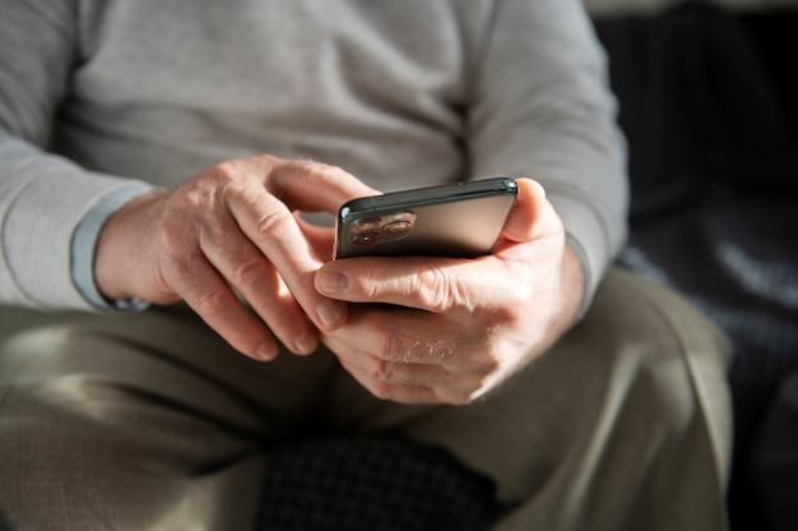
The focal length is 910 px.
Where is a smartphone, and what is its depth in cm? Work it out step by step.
Pixel: (426, 221)
Edges: (335, 234), (511, 206)
Span in pixels = √((511 − 335)² + (234 − 206)²) = 178 px
True span ≈ 7.0 cm
Distance = focal length × true span ÷ span in pixels = 910 × 7.0 ÷ 178 = 35.8 cm
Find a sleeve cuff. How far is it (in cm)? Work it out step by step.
Pixel: (89, 245)
Edges: (96, 308), (105, 195)
Span in pixels = √((105 − 96)² + (308 − 195)²) = 113 px
True span ≈ 5.4 cm
Distance = focal length × true span ÷ span in pixels = 910 × 5.4 ÷ 113 = 43.5 cm
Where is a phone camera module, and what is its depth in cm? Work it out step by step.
Pixel: (381, 229)
Edges: (349, 235), (414, 221)
Span in pixels = √((414 − 349)² + (235 − 221)²) = 66 px
True span ≈ 2.6 cm
Distance = focal length × true span ÷ span in pixels = 910 × 2.6 ÷ 66 = 35.8 cm
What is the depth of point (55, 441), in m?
0.416
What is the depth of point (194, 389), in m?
0.484
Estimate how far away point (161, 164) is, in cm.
53.9
